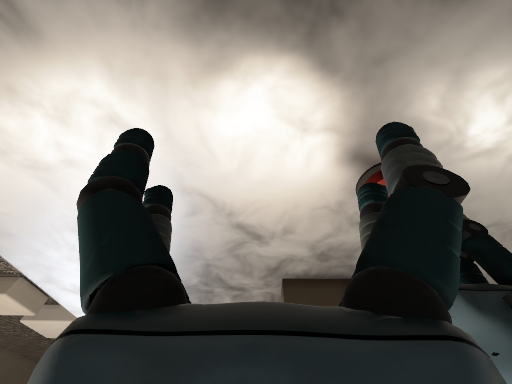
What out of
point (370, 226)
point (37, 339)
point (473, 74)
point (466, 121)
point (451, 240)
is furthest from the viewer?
point (37, 339)

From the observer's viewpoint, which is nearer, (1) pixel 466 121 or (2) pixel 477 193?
(1) pixel 466 121

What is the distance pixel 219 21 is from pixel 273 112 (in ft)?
0.275

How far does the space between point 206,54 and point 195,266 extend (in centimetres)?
32.2

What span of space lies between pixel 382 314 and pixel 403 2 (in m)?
0.222

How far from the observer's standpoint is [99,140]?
0.239m

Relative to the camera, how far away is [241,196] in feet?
0.928

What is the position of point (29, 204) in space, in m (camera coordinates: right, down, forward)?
(-0.310, 0.017, 0.302)

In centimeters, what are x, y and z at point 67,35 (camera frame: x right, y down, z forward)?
(-15.5, -12.9, 18.1)

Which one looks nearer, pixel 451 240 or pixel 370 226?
pixel 451 240

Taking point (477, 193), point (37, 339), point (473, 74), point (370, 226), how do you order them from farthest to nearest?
point (37, 339) → point (477, 193) → point (473, 74) → point (370, 226)

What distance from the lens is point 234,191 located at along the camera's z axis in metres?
0.278

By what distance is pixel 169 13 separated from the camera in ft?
0.559

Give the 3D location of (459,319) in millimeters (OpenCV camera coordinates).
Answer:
(116, 73, 126)

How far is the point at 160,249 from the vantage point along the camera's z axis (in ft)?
0.180

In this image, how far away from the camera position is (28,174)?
27.0 cm

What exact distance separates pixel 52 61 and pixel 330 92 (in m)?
0.248

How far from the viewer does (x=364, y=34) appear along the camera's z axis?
0.575 feet

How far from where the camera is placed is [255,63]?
0.623 feet

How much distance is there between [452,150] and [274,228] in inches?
8.80

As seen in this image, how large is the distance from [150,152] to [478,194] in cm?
36.5

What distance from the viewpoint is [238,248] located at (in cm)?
35.0
